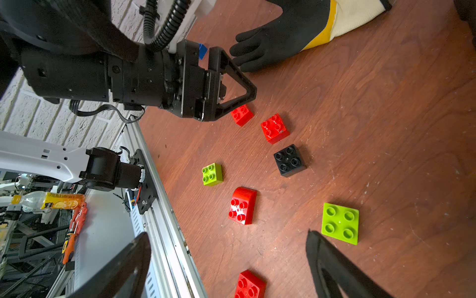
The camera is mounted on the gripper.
* **end effector to the flat lime brick axial:** 6.0 cm.
* **the flat lime brick left/right from fingers:** Right by 11.4 cm.
